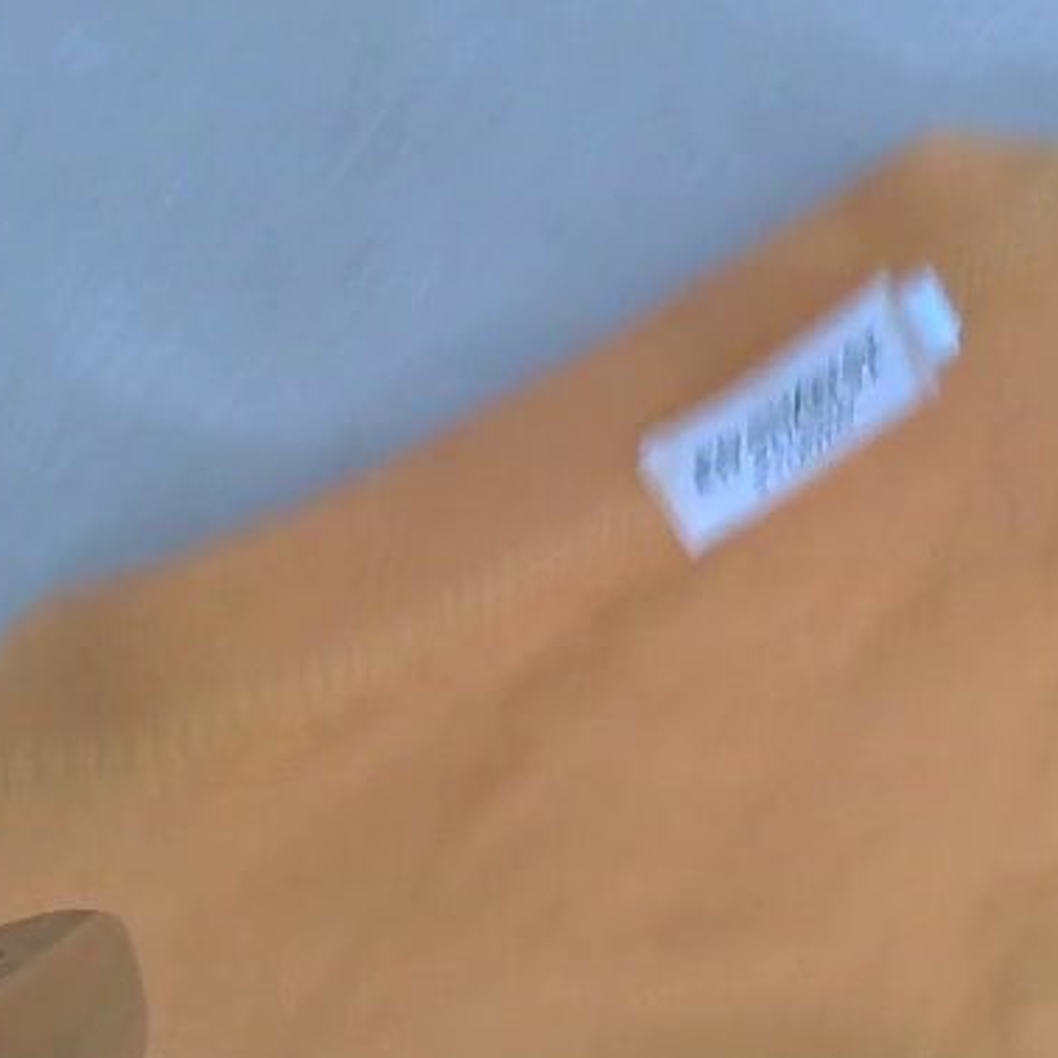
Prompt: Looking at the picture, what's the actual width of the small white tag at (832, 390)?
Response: 17 mm

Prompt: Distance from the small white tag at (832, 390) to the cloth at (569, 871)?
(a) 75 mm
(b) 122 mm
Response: a

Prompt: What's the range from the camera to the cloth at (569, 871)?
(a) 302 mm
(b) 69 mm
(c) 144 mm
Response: c

